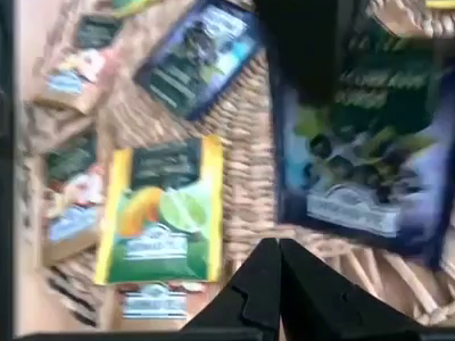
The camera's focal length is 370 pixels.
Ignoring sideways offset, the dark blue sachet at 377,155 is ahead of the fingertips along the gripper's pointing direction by 2.1 cm.
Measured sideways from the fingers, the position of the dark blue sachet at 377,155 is 3.2 cm to the right.
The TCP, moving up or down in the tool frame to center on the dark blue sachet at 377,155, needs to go 2.4 cm up.
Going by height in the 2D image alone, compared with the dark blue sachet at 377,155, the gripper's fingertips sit lower.
